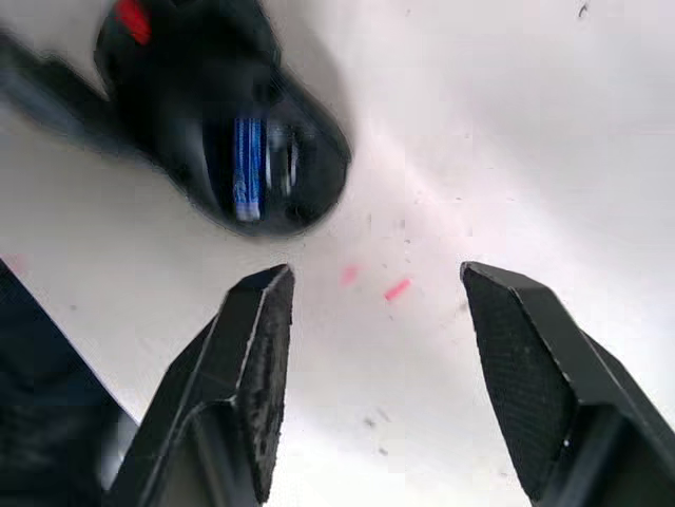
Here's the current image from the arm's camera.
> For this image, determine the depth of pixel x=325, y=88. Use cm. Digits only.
15.5
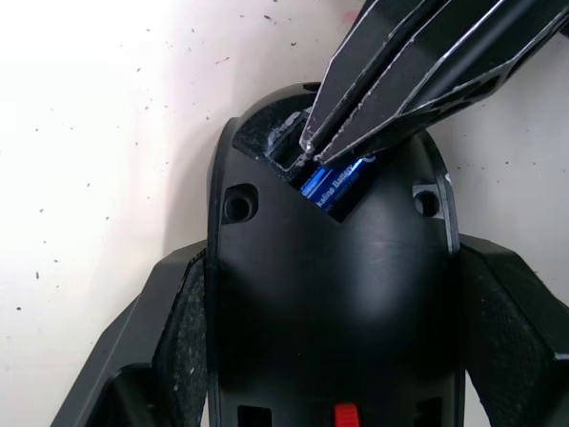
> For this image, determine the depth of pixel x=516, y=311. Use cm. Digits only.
6.3
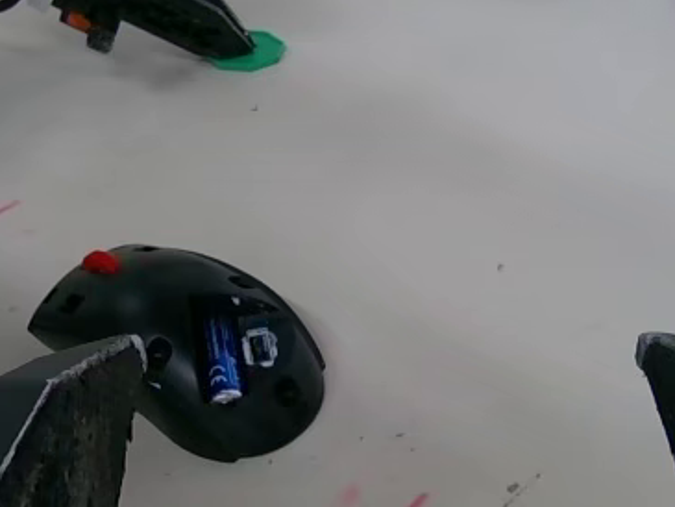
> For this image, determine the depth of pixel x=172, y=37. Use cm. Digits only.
39.9
